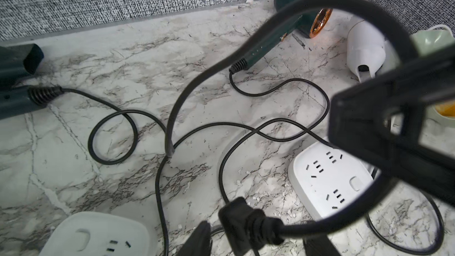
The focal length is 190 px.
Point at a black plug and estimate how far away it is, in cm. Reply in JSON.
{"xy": [251, 229], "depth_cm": 8.4}
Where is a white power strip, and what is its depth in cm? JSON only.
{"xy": [329, 176], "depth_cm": 24.5}
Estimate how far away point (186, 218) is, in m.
0.228
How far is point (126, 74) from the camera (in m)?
0.303
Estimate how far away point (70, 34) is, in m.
0.322
